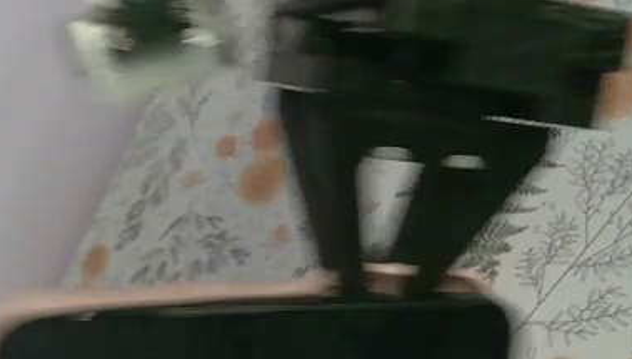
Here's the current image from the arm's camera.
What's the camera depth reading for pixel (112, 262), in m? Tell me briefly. Looks like 0.568 m.
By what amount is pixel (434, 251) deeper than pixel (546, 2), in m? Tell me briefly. Just about 0.046 m.
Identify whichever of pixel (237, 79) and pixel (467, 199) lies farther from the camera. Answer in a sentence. The farther one is pixel (237, 79).
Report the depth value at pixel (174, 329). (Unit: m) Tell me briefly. Looks like 0.185 m.
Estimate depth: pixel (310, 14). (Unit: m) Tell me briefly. About 0.188 m from the camera.
